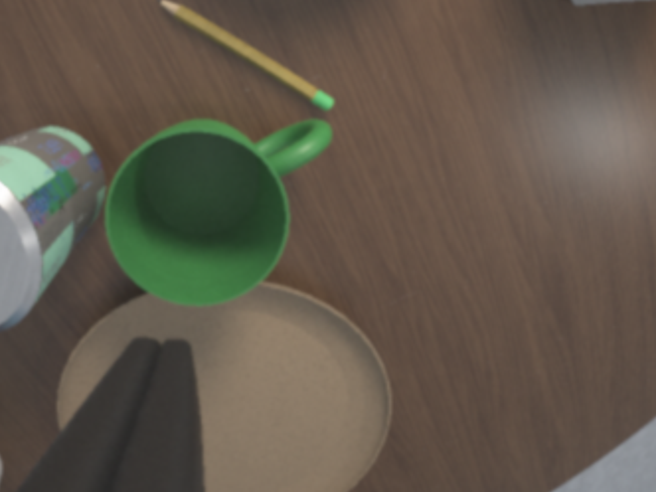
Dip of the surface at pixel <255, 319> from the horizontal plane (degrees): 2°
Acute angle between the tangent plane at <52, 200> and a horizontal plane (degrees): 90°
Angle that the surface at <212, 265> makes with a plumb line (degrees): 3°
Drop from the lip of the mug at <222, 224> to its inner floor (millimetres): 81 mm
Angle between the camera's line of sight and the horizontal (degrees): 66°
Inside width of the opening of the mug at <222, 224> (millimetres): 73 mm
